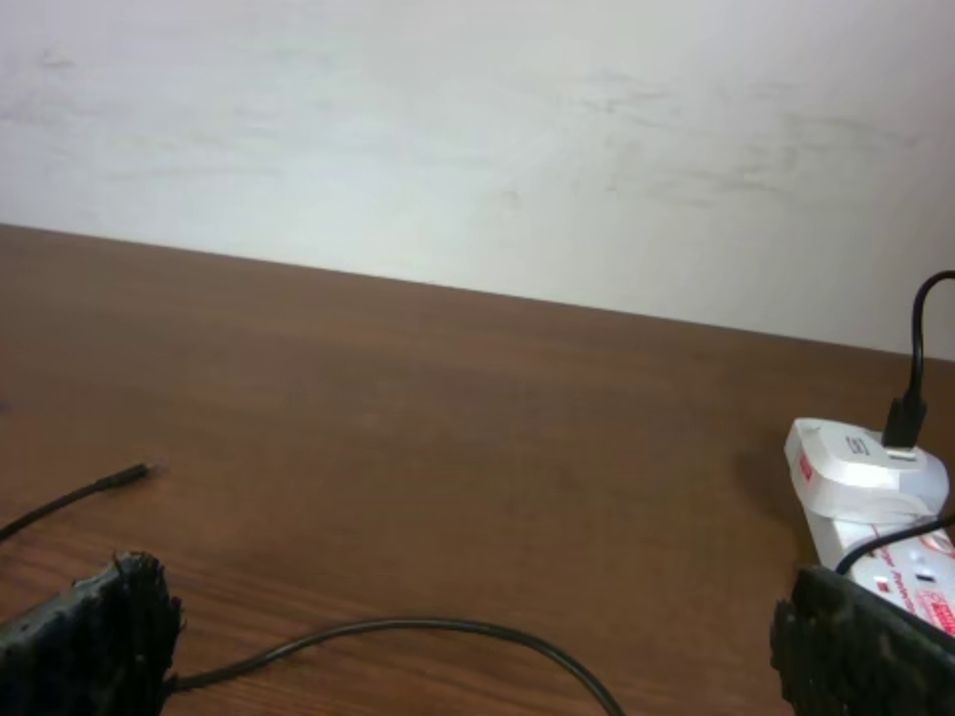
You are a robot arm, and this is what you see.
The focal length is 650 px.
How far back from the lens is the white adapter seen at 872,488?
(a) 32.5 cm
(b) 18.3 cm
-> (a)
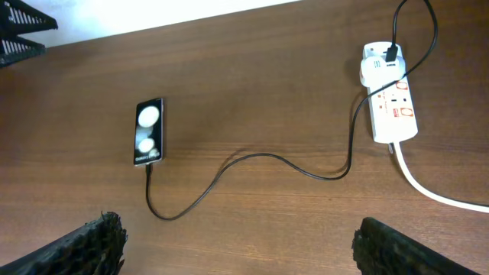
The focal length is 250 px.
How far back from the lens is the white adapter seen at 394,127?
(a) 41.5 cm
(b) 77.0 cm
(c) 142.8 cm
-> (a)
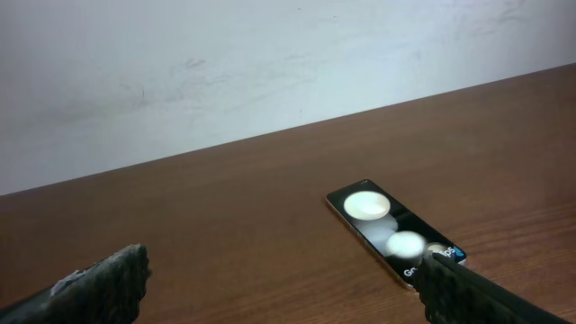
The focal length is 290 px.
How far back from the lens is the phone?
(a) 65.6 cm
(b) 7.8 cm
(c) 32.3 cm
(d) 15.9 cm
-> (c)
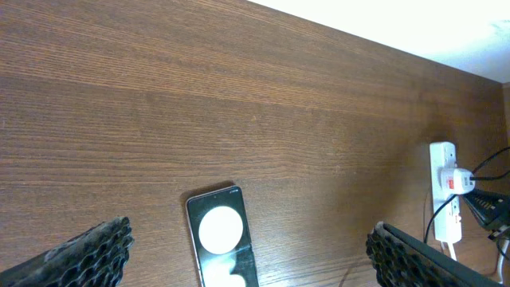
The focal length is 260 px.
How far back from the lens is the phone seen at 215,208?
(a) 46.3 cm
(b) 31.4 cm
-> (b)
